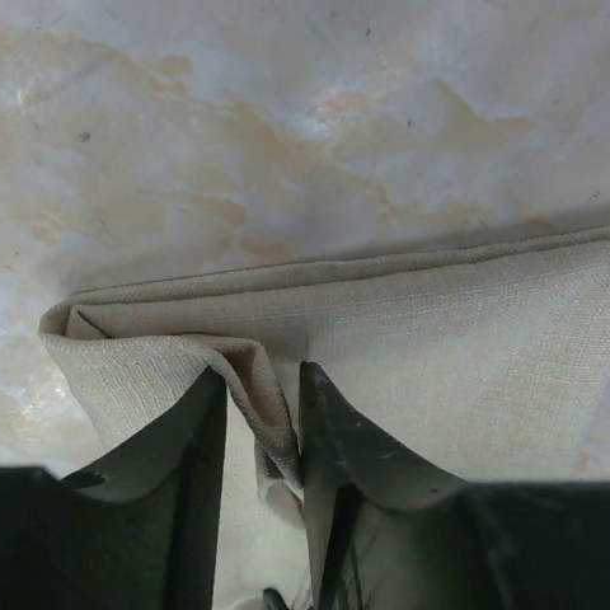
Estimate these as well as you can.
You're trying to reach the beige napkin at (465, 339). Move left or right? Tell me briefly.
Measured against the claw, the beige napkin at (465, 339) lies right.
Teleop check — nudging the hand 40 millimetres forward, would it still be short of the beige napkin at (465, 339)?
No
